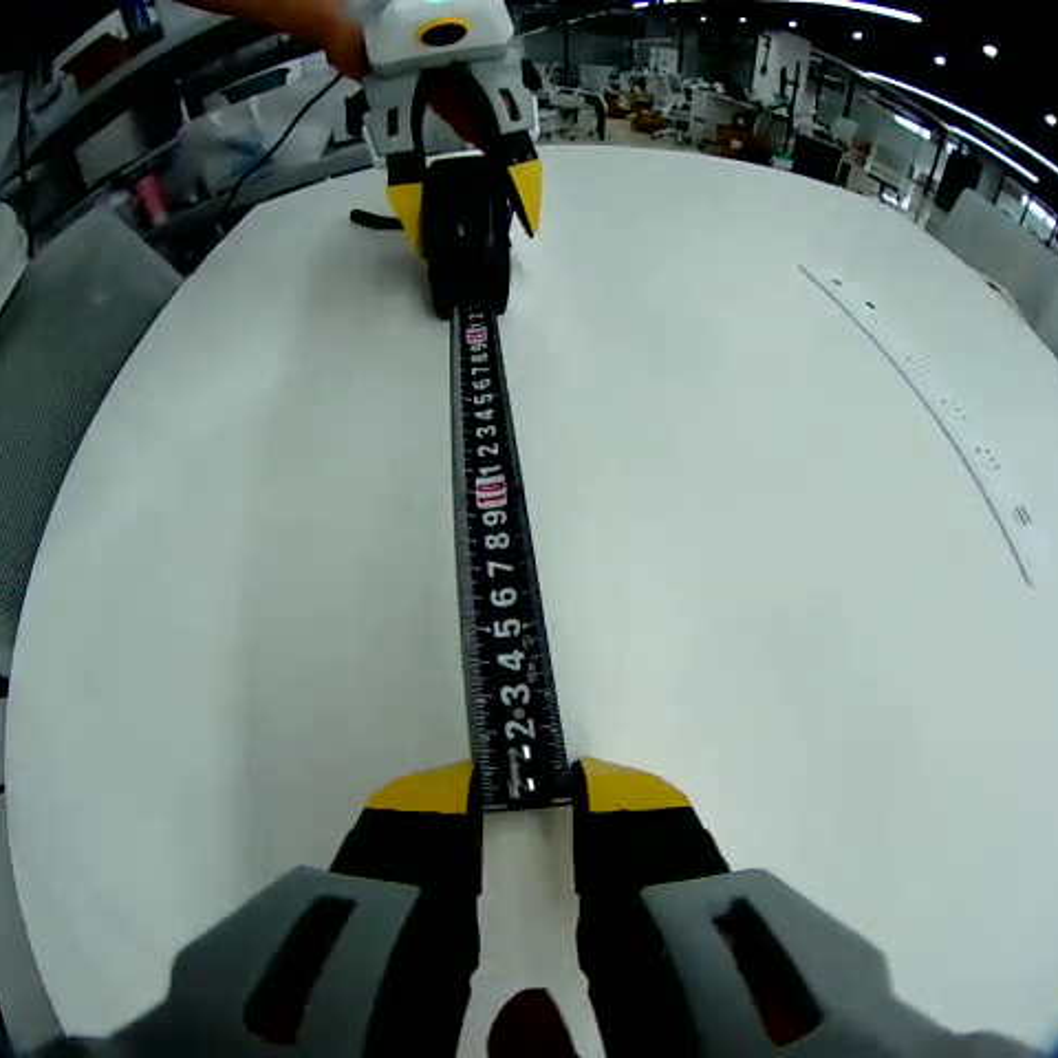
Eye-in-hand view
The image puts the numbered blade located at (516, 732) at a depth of 11.8 cm.
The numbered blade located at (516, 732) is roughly 2.3 cm across.
